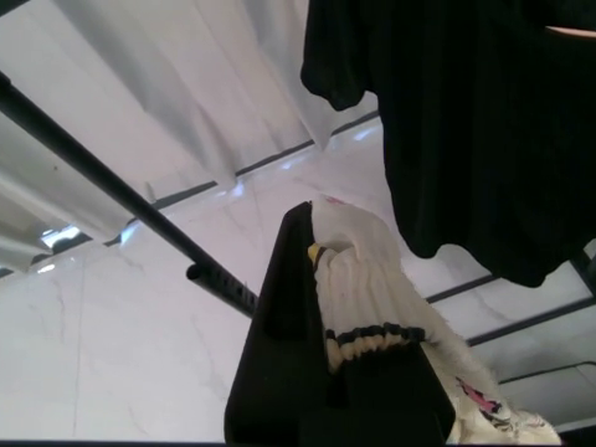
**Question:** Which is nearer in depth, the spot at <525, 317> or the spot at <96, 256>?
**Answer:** The spot at <525, 317>.

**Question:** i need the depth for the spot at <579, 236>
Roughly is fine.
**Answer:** 50 cm.

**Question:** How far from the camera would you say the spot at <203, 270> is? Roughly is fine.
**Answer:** 56 cm.

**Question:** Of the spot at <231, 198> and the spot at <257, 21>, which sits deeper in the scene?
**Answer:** The spot at <231, 198>.

